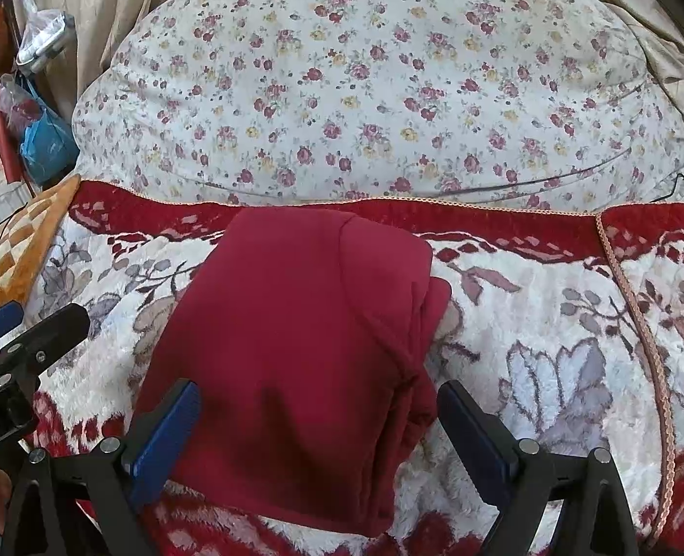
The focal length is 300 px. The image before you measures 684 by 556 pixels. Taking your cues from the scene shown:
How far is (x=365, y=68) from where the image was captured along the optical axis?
1.323 feet

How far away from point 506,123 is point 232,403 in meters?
0.517

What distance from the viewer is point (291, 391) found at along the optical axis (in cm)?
15.5

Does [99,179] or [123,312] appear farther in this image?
[99,179]

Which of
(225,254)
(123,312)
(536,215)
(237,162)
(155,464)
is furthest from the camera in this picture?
(237,162)

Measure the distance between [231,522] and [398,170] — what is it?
0.473 metres

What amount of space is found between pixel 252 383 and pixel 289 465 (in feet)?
0.173

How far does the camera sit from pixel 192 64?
444mm

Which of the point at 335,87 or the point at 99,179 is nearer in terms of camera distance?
the point at 335,87

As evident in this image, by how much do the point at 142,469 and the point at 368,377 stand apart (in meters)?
0.115

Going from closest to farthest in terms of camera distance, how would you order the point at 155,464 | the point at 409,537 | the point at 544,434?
1. the point at 155,464
2. the point at 409,537
3. the point at 544,434

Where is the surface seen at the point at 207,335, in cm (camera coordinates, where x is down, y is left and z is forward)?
(4.0, 9.3, 19.0)

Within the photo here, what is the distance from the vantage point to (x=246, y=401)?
155 mm

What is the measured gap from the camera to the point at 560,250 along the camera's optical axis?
0.341 m

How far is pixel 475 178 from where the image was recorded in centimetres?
41.3

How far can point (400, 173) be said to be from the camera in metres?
0.439

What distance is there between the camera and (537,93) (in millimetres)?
368

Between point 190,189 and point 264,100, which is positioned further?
point 190,189

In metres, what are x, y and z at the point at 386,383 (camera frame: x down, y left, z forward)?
(0.053, -0.023, 0.144)

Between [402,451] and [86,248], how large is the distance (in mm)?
602

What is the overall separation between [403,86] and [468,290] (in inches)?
13.58

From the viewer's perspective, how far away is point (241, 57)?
42.9 centimetres

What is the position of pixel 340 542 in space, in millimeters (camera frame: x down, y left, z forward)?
(165, -3, 133)
